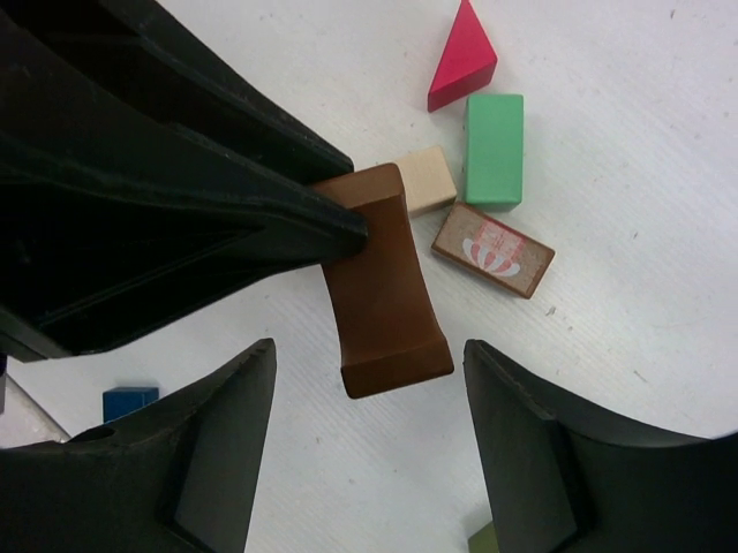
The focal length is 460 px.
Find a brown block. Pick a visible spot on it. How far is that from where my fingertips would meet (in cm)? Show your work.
Where the fingertips would meet: pixel (373, 338), depth ~ 14.9 cm
Brown block: pixel (492, 250), depth ~ 23.8 cm
Ahead = object depth - fingertip depth = 23.8 - 14.9 = 8.9 cm
Right of the fingertips ~ 6.1 cm
Down from the fingertips ~ -3.5 cm
Distance = sqrt(ahead**2 + right**2 + down**2) = sqrt(8.9**2 + 6.1**2 + (-3.5)**2) = 11.3 cm
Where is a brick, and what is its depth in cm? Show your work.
Position in the image: (492, 114)
Opposite edges: (493, 207), (495, 94)
Span in the image = sqrt((495 - 493)**2 + (207 - 94)**2) = 113 px
Actual span ~ 5.9 cm
Depth = focal length * actual span / span in the image = 460 * 5.9 / 113 = 24.0 cm
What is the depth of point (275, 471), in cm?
28.0
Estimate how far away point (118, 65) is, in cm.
7.8
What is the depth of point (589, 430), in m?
0.071
